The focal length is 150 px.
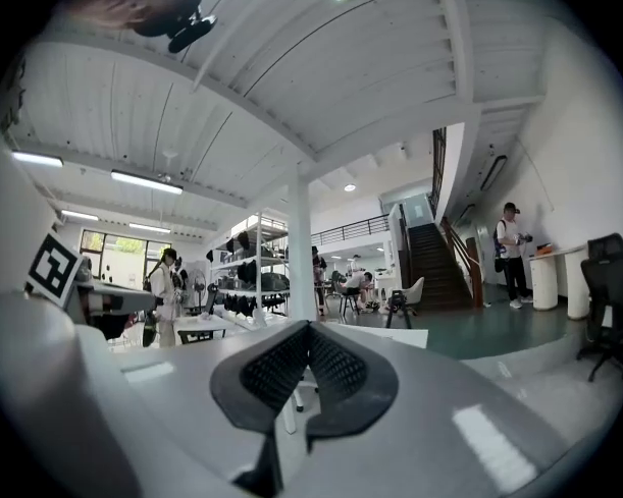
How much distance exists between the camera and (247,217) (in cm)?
325.4

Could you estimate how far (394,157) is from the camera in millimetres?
5676

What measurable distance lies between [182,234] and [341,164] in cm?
546.5

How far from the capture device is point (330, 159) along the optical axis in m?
1.802

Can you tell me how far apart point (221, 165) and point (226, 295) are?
6.574 feet

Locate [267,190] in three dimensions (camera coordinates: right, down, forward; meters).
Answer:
(-0.794, -1.051, 2.617)

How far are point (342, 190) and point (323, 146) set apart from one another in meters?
5.562

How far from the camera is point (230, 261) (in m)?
2.423

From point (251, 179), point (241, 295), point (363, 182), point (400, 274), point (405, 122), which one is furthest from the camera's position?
point (363, 182)

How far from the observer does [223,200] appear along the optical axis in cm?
269.4

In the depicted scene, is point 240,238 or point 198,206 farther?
point 198,206

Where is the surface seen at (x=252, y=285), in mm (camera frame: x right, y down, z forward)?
(-826, 516, 2044)

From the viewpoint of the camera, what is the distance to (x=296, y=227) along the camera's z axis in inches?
78.65

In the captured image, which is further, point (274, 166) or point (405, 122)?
point (274, 166)

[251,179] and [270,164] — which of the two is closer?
[270,164]

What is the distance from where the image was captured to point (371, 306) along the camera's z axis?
343.6cm

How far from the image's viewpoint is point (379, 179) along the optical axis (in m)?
6.441

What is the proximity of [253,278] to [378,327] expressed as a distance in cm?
206.0

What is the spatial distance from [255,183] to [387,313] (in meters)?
2.849

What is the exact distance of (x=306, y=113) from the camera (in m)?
1.353

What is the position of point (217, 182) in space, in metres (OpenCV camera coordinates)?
(-1.690, -1.187, 2.380)

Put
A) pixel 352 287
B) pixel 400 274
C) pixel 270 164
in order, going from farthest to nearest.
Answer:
pixel 352 287, pixel 400 274, pixel 270 164

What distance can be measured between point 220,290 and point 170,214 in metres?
2.817
